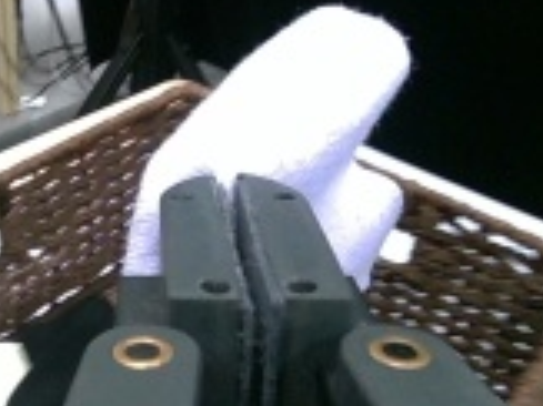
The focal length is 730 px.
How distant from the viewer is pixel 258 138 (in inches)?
5.09

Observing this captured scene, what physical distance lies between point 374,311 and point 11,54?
1.564 m

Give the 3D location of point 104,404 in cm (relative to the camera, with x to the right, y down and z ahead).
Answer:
(-1.5, 1.8, 6.3)

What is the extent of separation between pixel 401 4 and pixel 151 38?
0.572m

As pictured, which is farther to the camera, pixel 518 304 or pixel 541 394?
pixel 518 304

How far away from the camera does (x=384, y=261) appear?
41.7cm

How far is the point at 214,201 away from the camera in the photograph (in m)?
0.108

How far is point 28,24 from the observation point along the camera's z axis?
6.295 feet

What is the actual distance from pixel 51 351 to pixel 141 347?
1.027 ft

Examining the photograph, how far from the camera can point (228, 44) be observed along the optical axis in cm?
168.0

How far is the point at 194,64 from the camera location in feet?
5.483

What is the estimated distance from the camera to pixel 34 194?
0.386m

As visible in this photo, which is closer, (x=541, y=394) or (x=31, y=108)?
(x=541, y=394)

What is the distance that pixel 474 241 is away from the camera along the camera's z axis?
38.3 cm

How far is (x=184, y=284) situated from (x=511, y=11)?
4.235 feet

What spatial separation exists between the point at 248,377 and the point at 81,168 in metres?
0.342

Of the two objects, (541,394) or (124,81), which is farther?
(124,81)

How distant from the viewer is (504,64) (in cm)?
130.7

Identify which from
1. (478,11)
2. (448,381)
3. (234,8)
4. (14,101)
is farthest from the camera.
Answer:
(14,101)

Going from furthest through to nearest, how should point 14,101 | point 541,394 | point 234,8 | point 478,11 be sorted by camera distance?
point 14,101, point 234,8, point 478,11, point 541,394

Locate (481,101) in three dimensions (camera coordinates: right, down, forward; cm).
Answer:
(36.3, -18.1, 136.2)

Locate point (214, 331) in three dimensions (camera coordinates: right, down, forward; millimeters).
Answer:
(-7, 14, 81)

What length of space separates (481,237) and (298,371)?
0.314m
